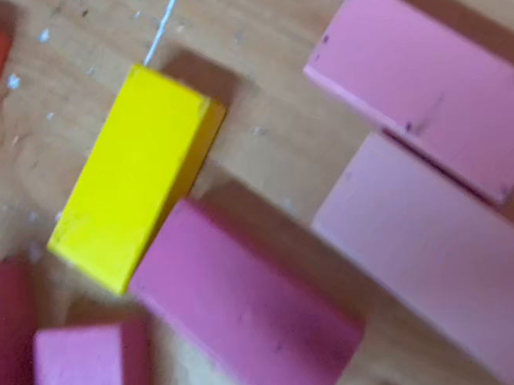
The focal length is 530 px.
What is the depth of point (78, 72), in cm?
18.2
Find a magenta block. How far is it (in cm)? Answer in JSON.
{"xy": [90, 361], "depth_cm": 14.9}
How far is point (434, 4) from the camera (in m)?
0.155
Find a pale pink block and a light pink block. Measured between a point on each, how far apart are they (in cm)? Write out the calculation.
Pale pink block: at (454, 260), depth ≈ 13.2 cm
Light pink block: at (454, 101), depth ≈ 13.6 cm
Gap in the image plane ≈ 3.8 cm
Depth gap = 13.6 - 13.2 = 0.4 cm
Distance = sqrt(gap in the image plane^2 + depth gap^2) = sqrt(3.8^2 + 0.4^2) = 3.8 cm
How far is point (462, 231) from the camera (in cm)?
13.3
